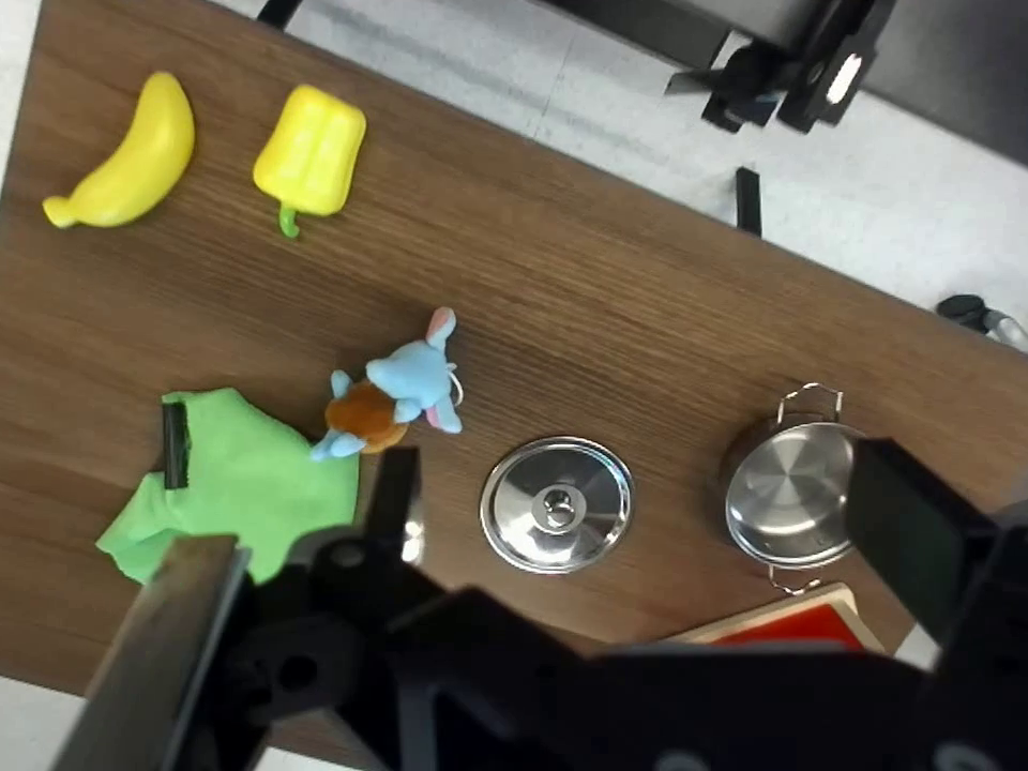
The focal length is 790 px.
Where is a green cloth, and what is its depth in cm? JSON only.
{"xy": [260, 494], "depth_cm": 45.6}
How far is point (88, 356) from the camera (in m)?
0.469
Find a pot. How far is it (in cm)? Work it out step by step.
Pixel: (788, 458)
Endpoints: (738, 545), (861, 435)
Size in pixels = sqrt((861 - 738)**2 + (545 - 435)**2) = 165 px
True size ~ 10.1 cm
Depth = focal length * true size / size in pixels = 790 * 10.1 / 165 = 48.4 cm
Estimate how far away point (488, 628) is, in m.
0.093
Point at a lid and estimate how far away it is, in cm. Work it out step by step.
Pixel: (560, 485)
Endpoints: (480, 505), (630, 505)
Size in pixels = 630 - 480 = 150 px
True size ~ 9.5 cm
Depth = focal length * true size / size in pixels = 790 * 9.5 / 150 = 50.0 cm
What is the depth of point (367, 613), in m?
0.106
